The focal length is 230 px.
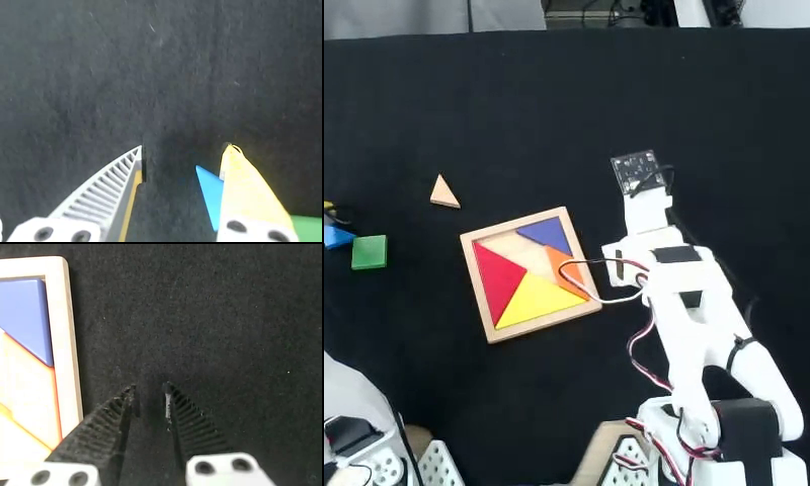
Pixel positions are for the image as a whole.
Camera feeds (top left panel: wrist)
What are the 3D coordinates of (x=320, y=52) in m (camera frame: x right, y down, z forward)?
(0.098, -0.042, 0.140)

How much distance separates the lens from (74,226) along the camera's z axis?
0.240 feet

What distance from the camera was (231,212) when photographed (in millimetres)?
82

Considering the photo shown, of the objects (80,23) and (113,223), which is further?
(80,23)

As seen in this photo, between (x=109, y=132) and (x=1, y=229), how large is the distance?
0.391 feet

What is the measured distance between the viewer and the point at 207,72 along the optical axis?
152 mm

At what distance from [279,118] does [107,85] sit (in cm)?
11.8

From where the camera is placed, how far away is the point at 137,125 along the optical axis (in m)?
0.160

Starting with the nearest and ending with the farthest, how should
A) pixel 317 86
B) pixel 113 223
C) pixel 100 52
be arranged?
pixel 113 223
pixel 317 86
pixel 100 52

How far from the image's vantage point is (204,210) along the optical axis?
0.153 m

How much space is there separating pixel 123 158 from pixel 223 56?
0.092 metres

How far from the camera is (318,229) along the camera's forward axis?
0.125m

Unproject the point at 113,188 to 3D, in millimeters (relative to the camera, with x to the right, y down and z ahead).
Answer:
(-20, 29, 98)

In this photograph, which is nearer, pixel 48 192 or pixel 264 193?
pixel 264 193

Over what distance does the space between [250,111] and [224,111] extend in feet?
0.052

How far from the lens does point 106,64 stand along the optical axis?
0.539ft

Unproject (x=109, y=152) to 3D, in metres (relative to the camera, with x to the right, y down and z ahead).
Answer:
(-0.037, 0.023, 0.165)

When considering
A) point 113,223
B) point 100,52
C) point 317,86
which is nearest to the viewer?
point 113,223

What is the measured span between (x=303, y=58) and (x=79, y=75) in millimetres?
152

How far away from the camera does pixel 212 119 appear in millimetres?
151

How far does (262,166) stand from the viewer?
146mm

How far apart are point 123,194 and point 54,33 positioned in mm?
139
